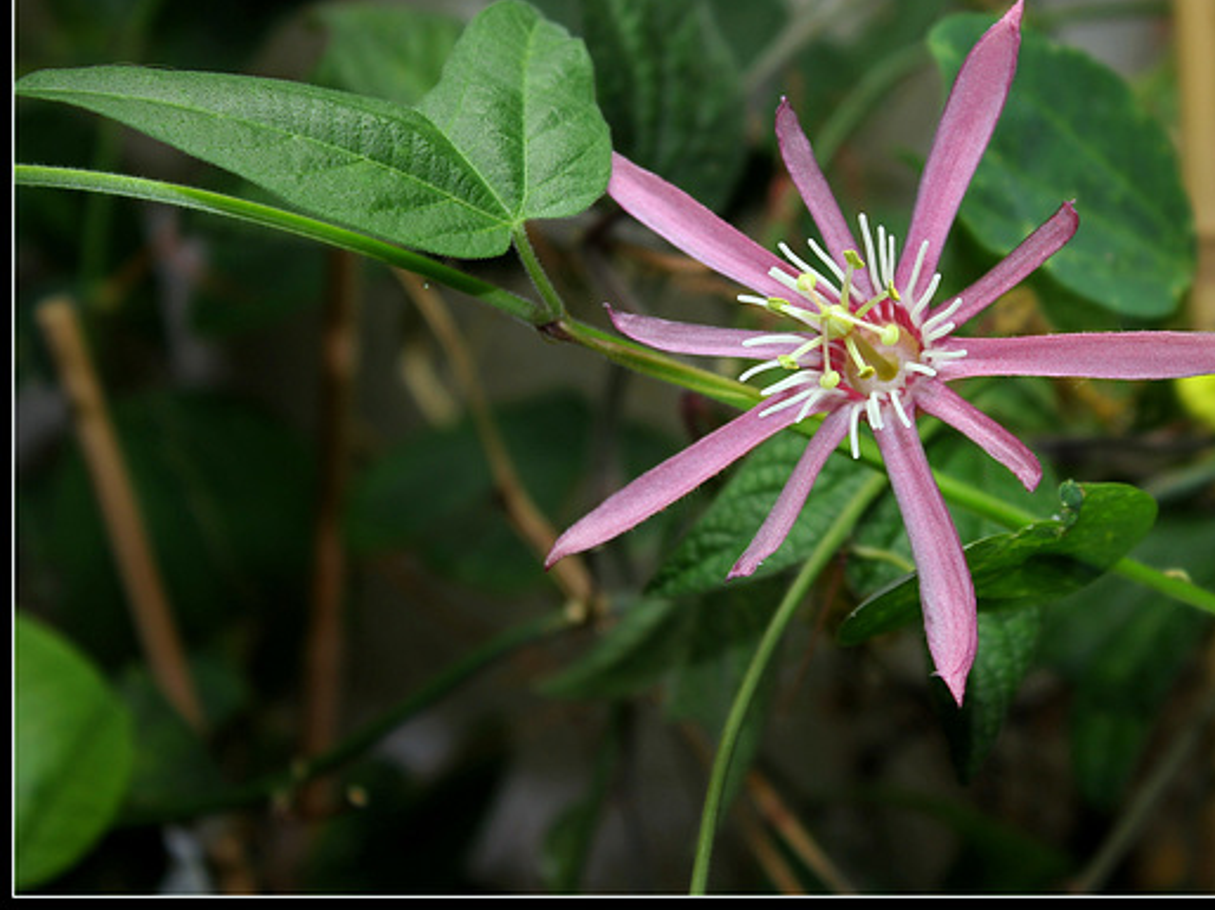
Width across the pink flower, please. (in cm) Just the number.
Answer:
7.8
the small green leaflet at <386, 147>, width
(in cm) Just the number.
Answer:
3.1
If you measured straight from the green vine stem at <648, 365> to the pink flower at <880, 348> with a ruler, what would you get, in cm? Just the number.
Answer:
3.0
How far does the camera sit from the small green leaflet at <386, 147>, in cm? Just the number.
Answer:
21.8
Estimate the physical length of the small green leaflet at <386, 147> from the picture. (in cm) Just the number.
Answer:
7.4
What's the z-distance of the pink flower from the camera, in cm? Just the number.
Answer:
22.5
